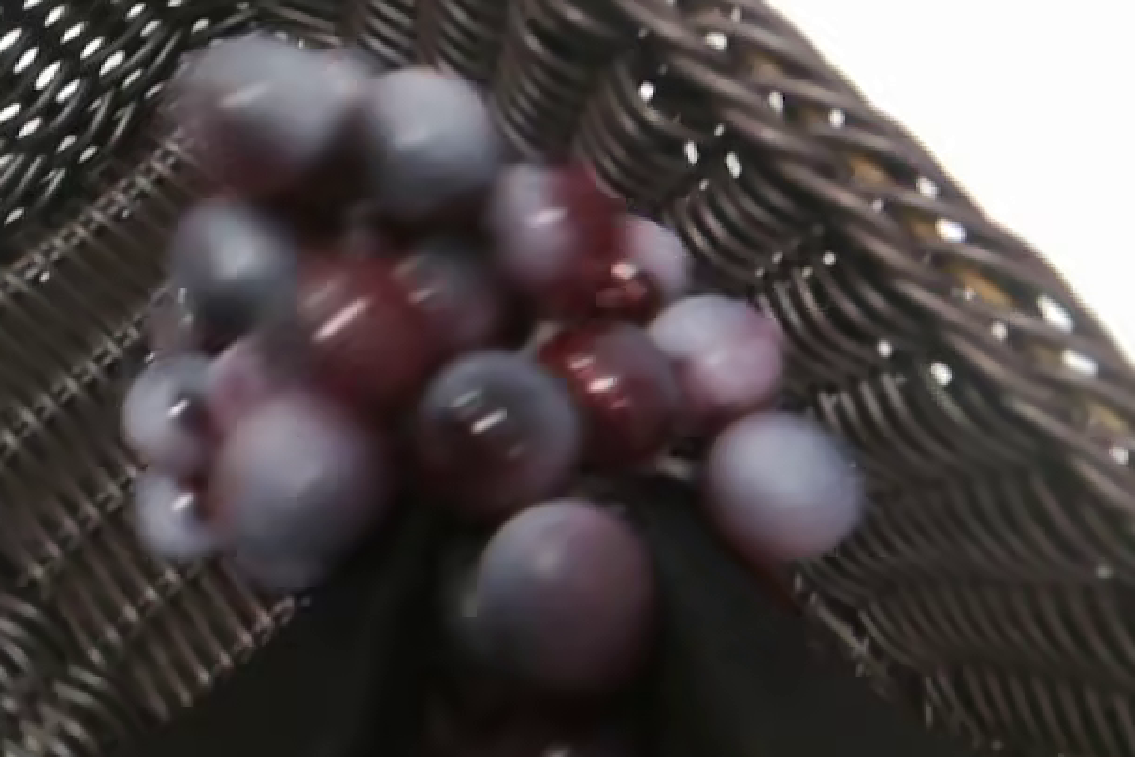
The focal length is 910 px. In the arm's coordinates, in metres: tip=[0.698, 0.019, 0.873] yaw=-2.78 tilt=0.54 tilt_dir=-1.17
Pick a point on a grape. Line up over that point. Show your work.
Grape: pixel (485, 464)
Spot straight below the gripper: (531, 565)
Gap right in the picture ≈ -0.005 m
Gap up in the picture ≈ 0.013 m
Picture right, in the arm's axes = (cos(yaw), sin(yaw)) = (cos(-2.78), sin(-2.78)) = (-0.935, -0.354)
Picture up, in the arm's axes = (-sin(yaw), cos(yaw)) = (0.354, -0.935)
Move = gap right × picture right + gap up × picture up = -0.005 × (-0.935, -0.354) + 0.013 × (0.354, -0.935) = (0.009, -0.010) m
New position = tip + move = (0.698, 0.019) + (0.009, -0.010) = (0.707, 0.009) m
Length of the move = √(0.009² + (-0.010)²) = 0.013 m
Lined up before the move (within 0.02 m)? 0.013 < 0.02, so yes
